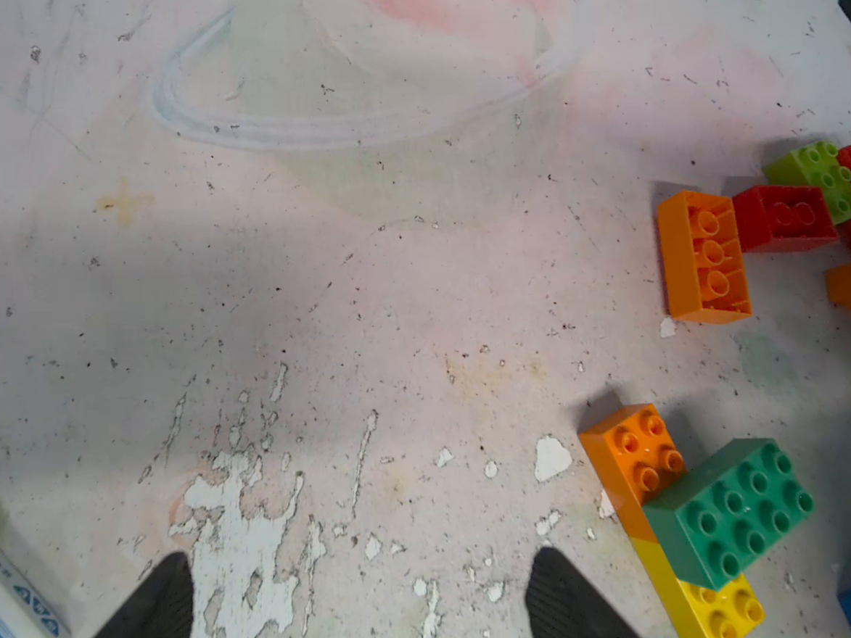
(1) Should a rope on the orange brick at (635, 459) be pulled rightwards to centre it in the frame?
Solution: no
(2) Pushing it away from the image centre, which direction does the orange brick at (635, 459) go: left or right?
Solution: right
